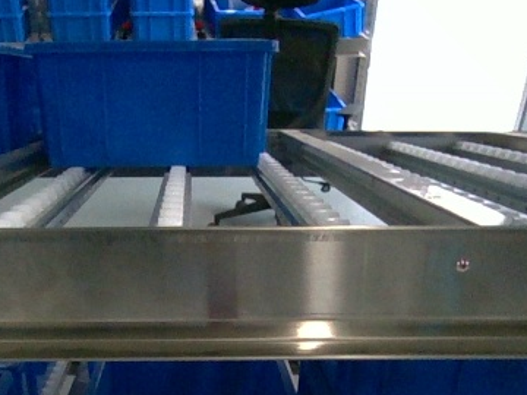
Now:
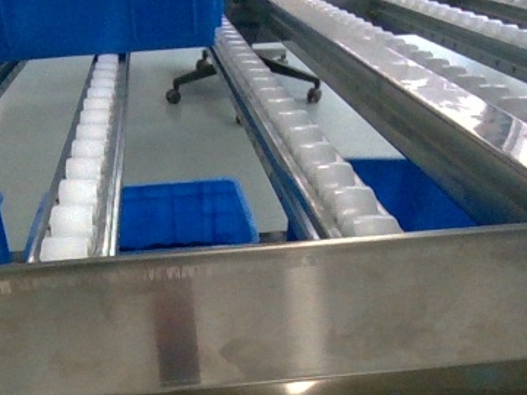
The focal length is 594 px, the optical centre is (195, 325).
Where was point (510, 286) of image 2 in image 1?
[435, 259]
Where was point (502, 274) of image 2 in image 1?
[430, 251]
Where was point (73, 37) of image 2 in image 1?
[155, 149]
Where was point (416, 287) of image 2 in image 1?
[378, 255]
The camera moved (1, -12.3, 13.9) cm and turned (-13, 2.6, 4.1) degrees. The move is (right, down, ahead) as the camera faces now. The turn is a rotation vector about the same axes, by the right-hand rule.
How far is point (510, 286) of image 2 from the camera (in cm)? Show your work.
Same point in image 1: (435, 259)
Lens distortion: small
With the camera's turn undone = (435, 259) rotated by (13, -2.6, -4.1) degrees = (406, 102)
Disparity in y = 102 - 286 = -184 px
Pixels from centre = 102 - 325 = -223 px
Depth = (focal length * move down - pixels from centre * move ahead) / disparity = (594 * (-12.3) - (-223) * 13.9) / (-184) = (-7306.2 - (-3099.7)) / (-184) = -4206.5 / (-184) = 22.9 cm
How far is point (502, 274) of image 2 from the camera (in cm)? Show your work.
Same point in image 1: (430, 251)
Lens distortion: small
With the camera's turn undone = (430, 251) rotated by (13, -2.6, -4.1) degrees = (401, 93)
Disparity in y = 93 - 274 = -181 px
Pixels from centre = 93 - 325 = -232 px
Depth = (focal length * move down - pixels from centre * move ahead) / disparity = (594 * (-12.3) - (-232) * 13.9) / (-181) = (-7306.2 - (-3224.8)) / (-181) = -4081.4 / (-181) = 22.5 cm
